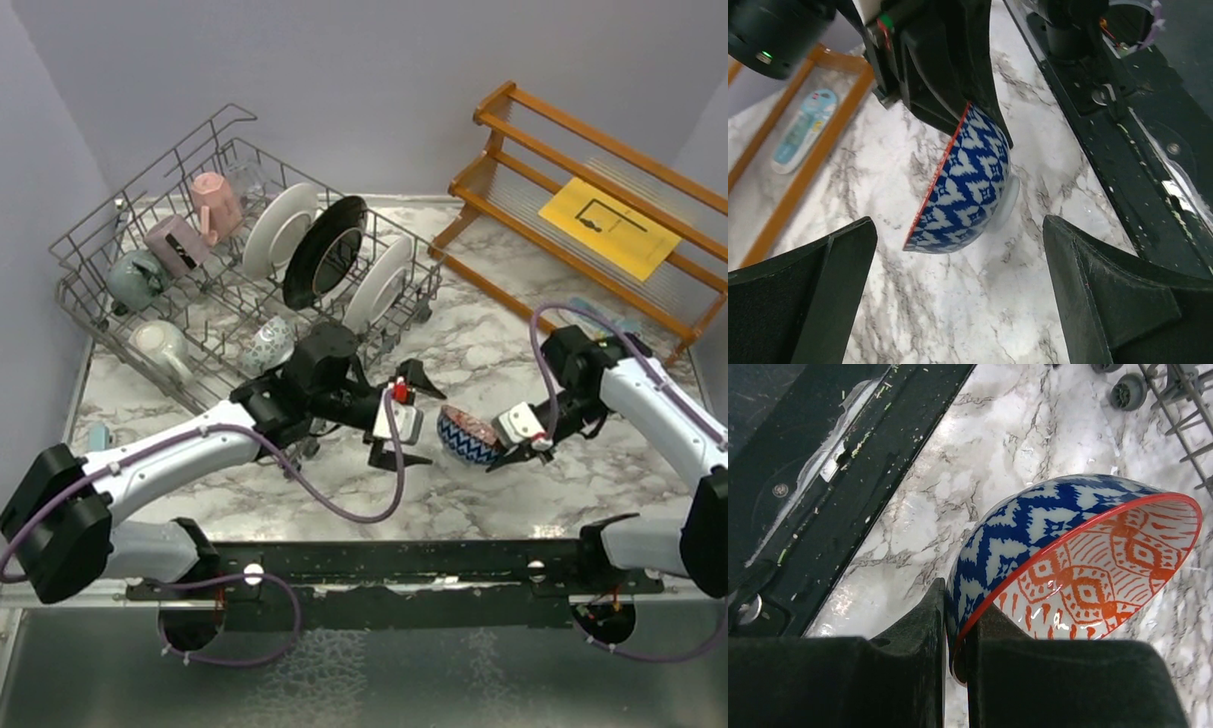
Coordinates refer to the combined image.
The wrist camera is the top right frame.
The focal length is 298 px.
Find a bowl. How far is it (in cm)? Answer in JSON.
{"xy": [966, 182], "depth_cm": 16.9}
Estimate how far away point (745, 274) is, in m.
0.078
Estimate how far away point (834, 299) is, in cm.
10.3
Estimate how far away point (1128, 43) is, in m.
0.372
